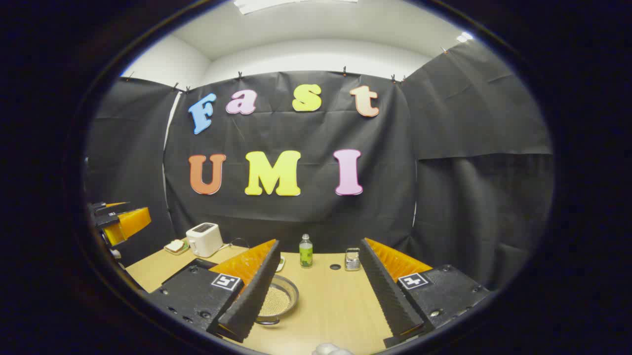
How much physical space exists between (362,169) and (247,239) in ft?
2.940

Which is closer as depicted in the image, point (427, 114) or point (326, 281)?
point (326, 281)

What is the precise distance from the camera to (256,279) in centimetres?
7.4

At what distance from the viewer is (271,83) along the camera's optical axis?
929 millimetres

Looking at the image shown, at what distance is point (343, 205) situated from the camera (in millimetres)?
925

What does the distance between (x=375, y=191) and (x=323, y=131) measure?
52.8cm

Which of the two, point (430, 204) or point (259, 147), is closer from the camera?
point (430, 204)

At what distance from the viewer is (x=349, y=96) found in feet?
3.041

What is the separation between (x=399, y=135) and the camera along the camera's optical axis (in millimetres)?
907

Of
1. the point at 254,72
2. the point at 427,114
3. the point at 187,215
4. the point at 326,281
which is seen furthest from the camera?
the point at 254,72

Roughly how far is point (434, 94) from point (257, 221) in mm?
1466

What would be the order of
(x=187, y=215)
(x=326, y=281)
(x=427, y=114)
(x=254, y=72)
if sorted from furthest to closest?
(x=254, y=72) > (x=187, y=215) > (x=427, y=114) > (x=326, y=281)

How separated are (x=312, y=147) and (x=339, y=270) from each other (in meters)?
0.781

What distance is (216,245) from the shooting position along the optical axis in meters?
0.698

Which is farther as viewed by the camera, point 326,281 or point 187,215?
point 187,215

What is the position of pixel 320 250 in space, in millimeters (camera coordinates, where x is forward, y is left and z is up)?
(927, -19, -506)

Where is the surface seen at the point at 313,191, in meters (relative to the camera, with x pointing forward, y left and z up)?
(0.925, 0.021, -0.064)

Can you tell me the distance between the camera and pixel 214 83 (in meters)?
0.850

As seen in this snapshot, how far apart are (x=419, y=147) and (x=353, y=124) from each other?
0.469 m

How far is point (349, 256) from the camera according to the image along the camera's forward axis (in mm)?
670

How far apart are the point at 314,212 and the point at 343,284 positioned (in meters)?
0.503

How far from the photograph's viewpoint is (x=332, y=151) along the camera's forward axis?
3.054 feet

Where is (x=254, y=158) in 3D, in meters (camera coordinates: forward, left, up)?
(0.932, 0.396, 0.165)
